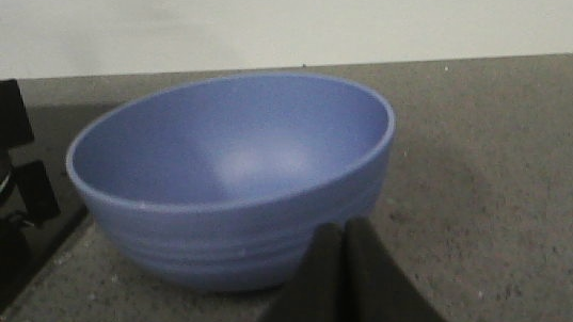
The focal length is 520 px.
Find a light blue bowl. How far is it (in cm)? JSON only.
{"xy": [211, 177], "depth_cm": 30.4}
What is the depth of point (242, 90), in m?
0.31
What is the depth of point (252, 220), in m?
0.18
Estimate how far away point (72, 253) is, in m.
0.28
